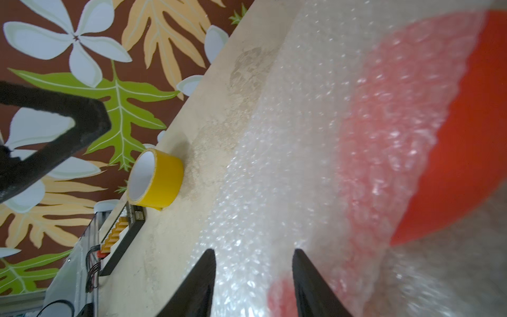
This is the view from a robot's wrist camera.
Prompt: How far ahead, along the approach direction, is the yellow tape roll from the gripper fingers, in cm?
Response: 16.7 centimeters

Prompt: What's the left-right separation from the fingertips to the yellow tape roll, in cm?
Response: left 14.9 centimeters

